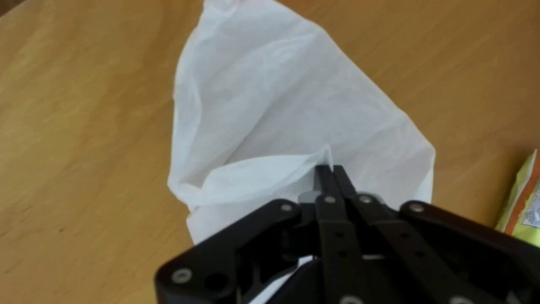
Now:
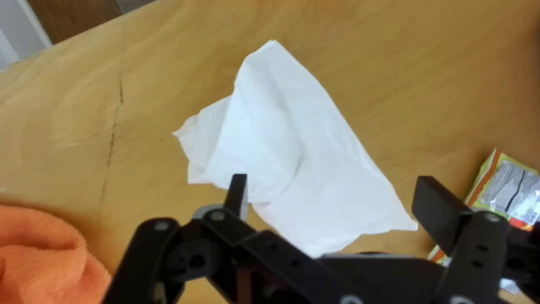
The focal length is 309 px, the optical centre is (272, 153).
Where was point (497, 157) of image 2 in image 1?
[538, 161]
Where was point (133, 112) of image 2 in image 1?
[6, 200]
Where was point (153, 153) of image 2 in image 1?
[55, 250]
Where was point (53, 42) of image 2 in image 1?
out of view
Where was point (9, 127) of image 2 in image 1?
out of view
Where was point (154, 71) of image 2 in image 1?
[21, 134]
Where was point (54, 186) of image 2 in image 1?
out of view
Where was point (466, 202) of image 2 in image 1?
[504, 225]
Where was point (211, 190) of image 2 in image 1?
hidden
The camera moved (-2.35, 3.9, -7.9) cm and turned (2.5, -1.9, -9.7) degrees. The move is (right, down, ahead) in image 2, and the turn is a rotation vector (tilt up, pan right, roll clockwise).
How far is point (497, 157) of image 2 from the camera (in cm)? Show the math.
In image 1: (538, 161)
Lens distortion: small
Without the rotation = (538, 161) rotated by (-2.5, 1.9, 9.7) degrees = (551, 222)
Parallax in y = 222 − 157 = 65 px
Pixels from centre = 222 − 153 = 69 px
Depth = (focal length × move down − pixels from centre × move ahead) ÷ parallax = (309 × 3.9 − 69 × (-7.9)) ÷ 65 = (1205.1 − (-545.1)) ÷ 65 = 1750.2 ÷ 65 = 26.9 cm
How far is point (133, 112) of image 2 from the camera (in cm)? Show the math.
In image 1: (6, 200)
Lens distortion: small
Without the rotation = (6, 200) rotated by (-2.5, 1.9, 9.7) degrees = (17, 169)
Parallax in x = 17 − 133 = -116 px
Pixels from centre = 17 − 272 = -255 px
Depth = (focal length × move right − pixels from centre × move ahead) ÷ parallax = (309 × (-2.35) − (-255) × (-7.9)) ÷ (-116) = (-726.15 − 2014.5) ÷ (-116) = -2740.65 ÷ (-116) = 23.6 cm
